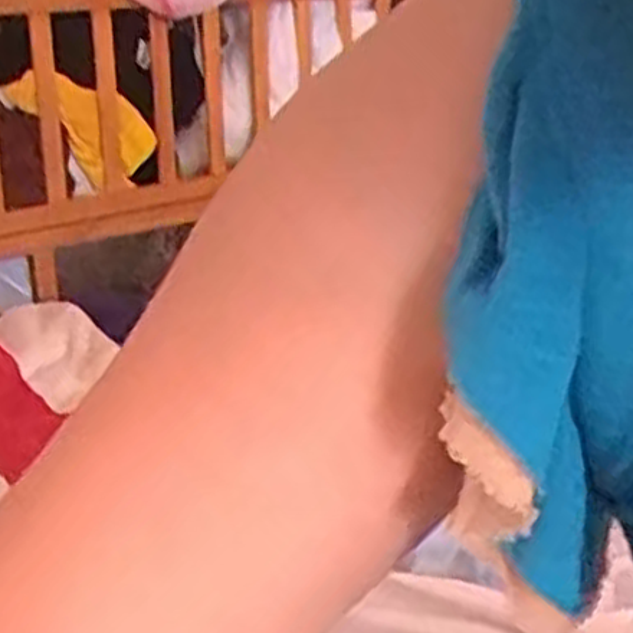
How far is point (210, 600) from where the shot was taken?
263 millimetres

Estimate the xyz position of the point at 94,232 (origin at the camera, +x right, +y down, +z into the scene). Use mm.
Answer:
(-300, -114, 1368)

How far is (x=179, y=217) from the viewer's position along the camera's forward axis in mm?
1441

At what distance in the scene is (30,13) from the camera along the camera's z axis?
1.269 meters

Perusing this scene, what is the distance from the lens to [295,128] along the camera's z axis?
262mm

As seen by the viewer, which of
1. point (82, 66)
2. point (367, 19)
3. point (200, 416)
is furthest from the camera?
point (367, 19)

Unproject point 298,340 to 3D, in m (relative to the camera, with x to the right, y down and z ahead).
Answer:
(-0.004, 0.006, 0.244)

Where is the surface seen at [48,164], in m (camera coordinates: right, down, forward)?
(-0.348, -0.197, 1.311)

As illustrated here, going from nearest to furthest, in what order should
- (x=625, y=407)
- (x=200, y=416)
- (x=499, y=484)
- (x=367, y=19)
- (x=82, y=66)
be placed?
(x=499, y=484), (x=625, y=407), (x=200, y=416), (x=82, y=66), (x=367, y=19)

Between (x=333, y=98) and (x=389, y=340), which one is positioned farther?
(x=333, y=98)

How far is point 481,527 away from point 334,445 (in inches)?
1.55

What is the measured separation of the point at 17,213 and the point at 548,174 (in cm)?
116.6

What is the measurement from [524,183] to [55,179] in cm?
118.5

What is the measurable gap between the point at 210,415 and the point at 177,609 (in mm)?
52

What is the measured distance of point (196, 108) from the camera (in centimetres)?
146.2

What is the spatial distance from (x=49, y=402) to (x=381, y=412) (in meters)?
0.895

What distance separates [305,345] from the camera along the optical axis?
24.3 cm

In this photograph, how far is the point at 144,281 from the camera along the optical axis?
6.621ft

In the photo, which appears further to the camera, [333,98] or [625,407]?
[333,98]

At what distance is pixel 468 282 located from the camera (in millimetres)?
216

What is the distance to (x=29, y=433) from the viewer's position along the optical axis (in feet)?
3.462

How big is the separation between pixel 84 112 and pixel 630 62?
3.934 ft

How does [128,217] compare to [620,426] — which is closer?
[620,426]
